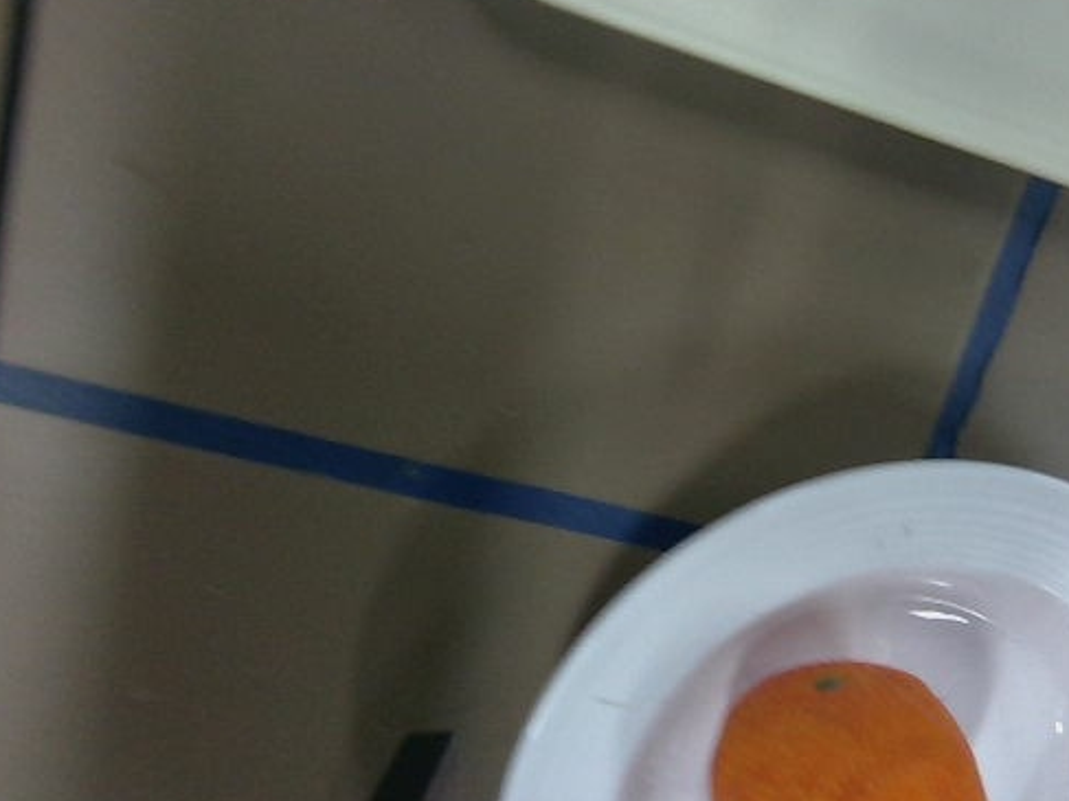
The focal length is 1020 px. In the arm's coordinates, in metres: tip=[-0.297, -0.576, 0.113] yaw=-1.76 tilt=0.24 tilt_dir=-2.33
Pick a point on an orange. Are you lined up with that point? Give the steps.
Orange: at (844, 782)
Where the gripper would land: (664, 553)
Gap right in the picture ~ 0.039 m
Gap up in the picture ~ -0.057 m
Picture right, in the arm's axes = (cos(yaw), sin(yaw)) = (cos(-1.76), sin(-1.76)) = (-0.188, -0.982)
Picture up, in the arm's axes = (-sin(yaw), cos(yaw)) = (0.982, -0.188)
Move = gap right * picture right + gap up * picture up = 0.039 * (-0.188, -0.982) + (-0.057) * (0.982, -0.188) = (-0.063, -0.028) m
Goal = tip + move = (-0.297, -0.576) + (-0.063, -0.028) = (-0.360, -0.604) m
Length of the move = sqrt((-0.063)**2 + (-0.028)**2) = 0.069 m
Lined up (within 0.02 m)? 0.069 >= 0.02, so no
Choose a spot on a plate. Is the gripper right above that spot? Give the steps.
Plate: at (1039, 606)
Where the gripper would land: (664, 553)
Gap right in the picture ~ 0.106 m
Gap up in the picture ~ -0.032 m
Picture right, in the arm's axes = (cos(yaw), sin(yaw)) = (cos(-1.76), sin(-1.76)) = (-0.188, -0.982)
Picture up, in the arm's axes = (-sin(yaw), cos(yaw)) = (0.982, -0.188)
Move = gap right * picture right + gap up * picture up = 0.106 * (-0.188, -0.982) + (-0.032) * (0.982, -0.188) = (-0.051, -0.098) m
Goal = tip + move = (-0.297, -0.576) + (-0.051, -0.098) = (-0.348, -0.674) m
Length of the move = sqrt((-0.051)**2 + (-0.098)**2) = 0.110 m
Lined up (within 0.02 m)? 0.110 >= 0.02, so no
